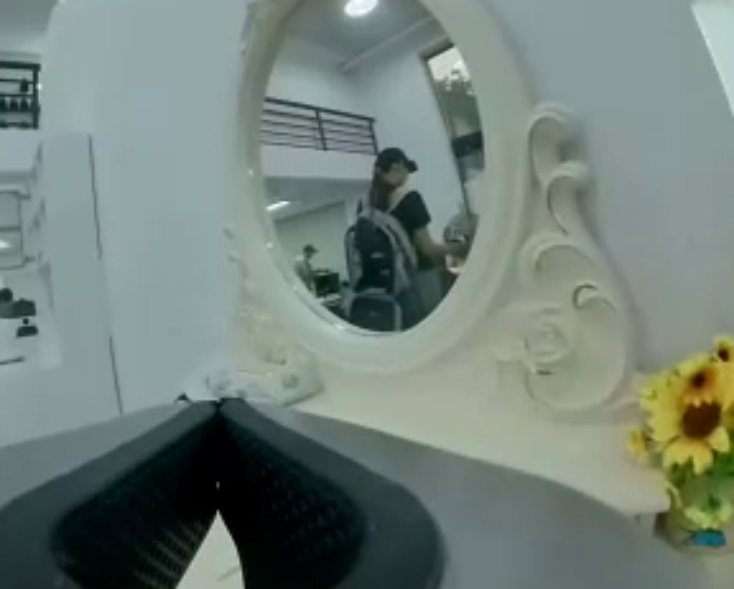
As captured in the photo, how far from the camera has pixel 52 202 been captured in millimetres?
1329

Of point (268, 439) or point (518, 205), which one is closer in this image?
point (268, 439)

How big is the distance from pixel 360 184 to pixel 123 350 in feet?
4.499

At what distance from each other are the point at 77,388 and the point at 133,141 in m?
1.179

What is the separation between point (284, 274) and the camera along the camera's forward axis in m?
0.706

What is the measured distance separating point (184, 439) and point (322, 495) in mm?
35

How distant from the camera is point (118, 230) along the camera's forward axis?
129.5cm

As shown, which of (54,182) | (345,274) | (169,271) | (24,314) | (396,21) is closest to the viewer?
(396,21)

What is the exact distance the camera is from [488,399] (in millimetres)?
497

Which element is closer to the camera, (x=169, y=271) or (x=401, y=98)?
(x=401, y=98)

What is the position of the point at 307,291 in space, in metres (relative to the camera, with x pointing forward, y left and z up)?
(0.705, 0.106, 0.003)

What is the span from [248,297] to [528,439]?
1.724ft

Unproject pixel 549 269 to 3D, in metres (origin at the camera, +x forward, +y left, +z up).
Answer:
(0.430, -0.195, 0.022)

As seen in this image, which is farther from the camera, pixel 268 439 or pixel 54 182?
pixel 54 182

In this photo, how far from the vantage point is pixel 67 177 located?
1.376 metres

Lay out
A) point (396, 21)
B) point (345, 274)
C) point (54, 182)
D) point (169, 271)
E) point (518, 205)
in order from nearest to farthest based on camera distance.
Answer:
point (518, 205) → point (396, 21) → point (345, 274) → point (169, 271) → point (54, 182)

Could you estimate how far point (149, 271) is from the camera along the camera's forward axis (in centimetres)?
112.7

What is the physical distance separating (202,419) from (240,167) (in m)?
0.689

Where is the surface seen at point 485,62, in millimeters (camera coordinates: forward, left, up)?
(405, -149, 248)

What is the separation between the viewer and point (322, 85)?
23.83 inches

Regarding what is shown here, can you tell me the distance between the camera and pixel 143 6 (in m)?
0.914

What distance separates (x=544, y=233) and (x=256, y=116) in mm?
556

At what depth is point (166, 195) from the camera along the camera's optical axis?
3.159ft
